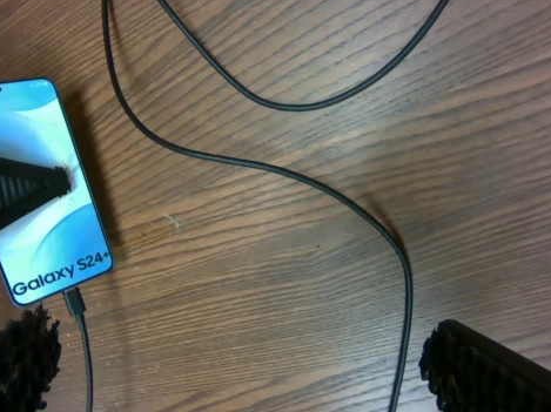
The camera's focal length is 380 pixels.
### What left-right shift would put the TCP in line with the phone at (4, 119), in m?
left by 0.175 metres

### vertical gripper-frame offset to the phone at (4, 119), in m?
up by 0.012 metres

